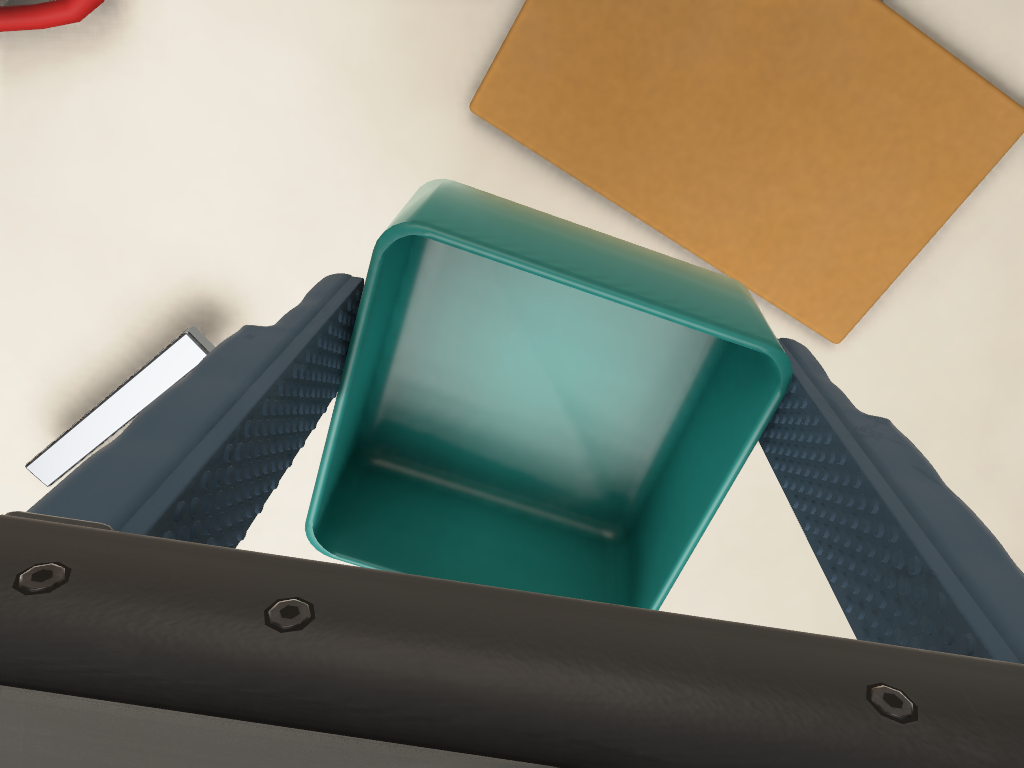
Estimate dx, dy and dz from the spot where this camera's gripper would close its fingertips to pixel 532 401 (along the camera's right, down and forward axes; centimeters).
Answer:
(-0.7, 1.6, 3.0)

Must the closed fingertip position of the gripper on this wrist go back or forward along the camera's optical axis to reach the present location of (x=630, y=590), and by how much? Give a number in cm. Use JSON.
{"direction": "forward", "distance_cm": 2.5}

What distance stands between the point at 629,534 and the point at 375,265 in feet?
0.443

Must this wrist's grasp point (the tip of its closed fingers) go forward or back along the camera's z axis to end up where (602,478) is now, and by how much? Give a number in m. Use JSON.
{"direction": "forward", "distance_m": 0.042}

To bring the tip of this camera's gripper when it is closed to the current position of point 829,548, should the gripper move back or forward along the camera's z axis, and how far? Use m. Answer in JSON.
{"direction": "back", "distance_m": 0.062}

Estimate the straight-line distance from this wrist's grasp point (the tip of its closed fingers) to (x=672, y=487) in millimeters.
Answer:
59

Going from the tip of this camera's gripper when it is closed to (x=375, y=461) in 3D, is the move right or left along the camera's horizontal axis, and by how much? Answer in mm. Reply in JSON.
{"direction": "left", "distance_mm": 59}

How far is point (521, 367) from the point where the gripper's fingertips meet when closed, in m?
0.028

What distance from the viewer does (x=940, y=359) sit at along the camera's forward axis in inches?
15.18

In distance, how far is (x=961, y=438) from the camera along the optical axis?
404 millimetres

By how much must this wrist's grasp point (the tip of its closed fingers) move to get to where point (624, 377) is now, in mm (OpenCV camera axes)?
(22, 8, 24)

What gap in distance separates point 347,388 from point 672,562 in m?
0.101

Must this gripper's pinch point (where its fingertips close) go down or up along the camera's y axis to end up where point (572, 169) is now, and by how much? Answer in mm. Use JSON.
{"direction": "up", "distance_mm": 91}

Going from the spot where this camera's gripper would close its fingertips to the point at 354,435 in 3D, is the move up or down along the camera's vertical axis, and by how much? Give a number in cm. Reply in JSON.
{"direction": "down", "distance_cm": 2.7}

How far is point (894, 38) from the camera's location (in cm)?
31.8

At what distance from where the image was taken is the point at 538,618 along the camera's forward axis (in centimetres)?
7.5

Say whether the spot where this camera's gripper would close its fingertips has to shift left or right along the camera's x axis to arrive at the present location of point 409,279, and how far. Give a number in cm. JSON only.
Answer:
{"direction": "left", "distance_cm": 4.4}

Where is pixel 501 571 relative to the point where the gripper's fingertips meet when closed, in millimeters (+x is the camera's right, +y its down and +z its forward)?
(-16, 68, 20)

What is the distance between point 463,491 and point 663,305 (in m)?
0.112

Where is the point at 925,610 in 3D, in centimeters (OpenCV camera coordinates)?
(6.3, 3.4, 11.2)
